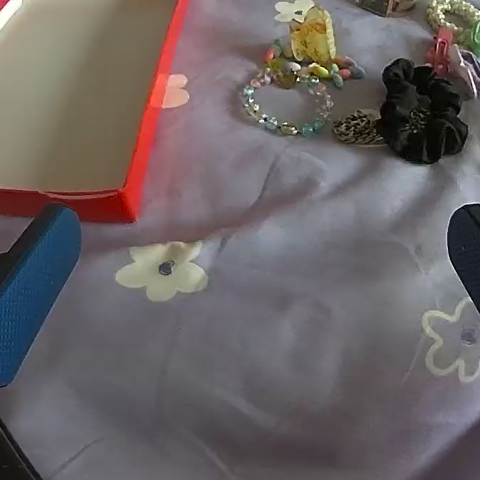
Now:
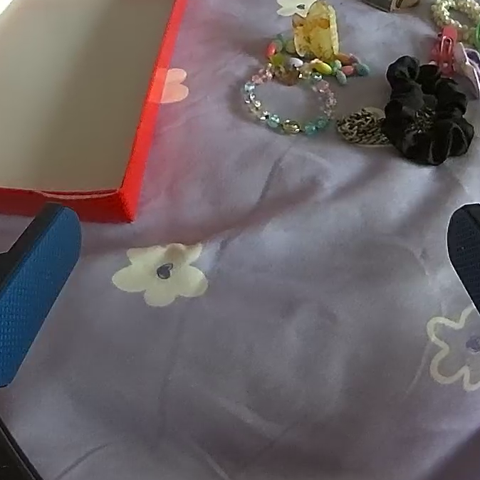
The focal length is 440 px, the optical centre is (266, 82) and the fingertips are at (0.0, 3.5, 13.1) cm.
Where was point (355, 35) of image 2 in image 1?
[350, 38]
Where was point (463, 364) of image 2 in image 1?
[457, 356]
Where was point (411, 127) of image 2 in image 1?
[405, 127]
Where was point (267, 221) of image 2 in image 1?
[264, 219]
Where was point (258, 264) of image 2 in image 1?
[253, 261]
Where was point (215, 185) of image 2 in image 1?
[213, 185]
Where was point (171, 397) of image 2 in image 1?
[168, 390]
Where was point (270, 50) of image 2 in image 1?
[269, 55]
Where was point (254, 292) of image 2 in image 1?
[249, 287]
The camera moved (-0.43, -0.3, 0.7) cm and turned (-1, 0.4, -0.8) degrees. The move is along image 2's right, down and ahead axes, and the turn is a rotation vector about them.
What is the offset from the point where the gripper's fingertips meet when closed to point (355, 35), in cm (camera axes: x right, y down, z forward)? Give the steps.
Same point in image 1: (350, 38)
Lens distortion: small
Without the rotation = (350, 38) rotated by (1, -0.4, 0.8) degrees = (348, 31)
Disparity in x = 348 − 355 = -7 px, too small to triangulate
Estimated depth ≈ 34.8 cm
Right of the camera = (x − centre x) × depth ÷ focal length = (355 − 266) × 34.8 ÷ 440 = 7.0 cm
Down from the camera = (y − centre y) × depth ÷ focal length = (35 − 82) × 34.8 ÷ 440 = -3.7 cm
From the fingertips = (right, down, depth) − fingertips = (7.0, -3.7, 34.8) − (0.0, 3.5, 13.1) = (7.0, -7.2, 21.7) cm
If I closed now, would that point be between the fingertips? no
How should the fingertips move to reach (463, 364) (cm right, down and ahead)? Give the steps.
Same point in image 1: (457, 356)
Lens distortion: too large to triangulate
Estimated depth ≈ 13.8 cm
Right of the camera ≈ 8.0 cm
Down from the camera ≈ 11.4 cm
From the fingertips = (right, down, depth) − fingertips = (8.0, 11.4, 13.8) − (0.0, 3.5, 13.1) = (8.0, 7.9, 0.7) cm
If I closed now, would that point be between the fingertips? no
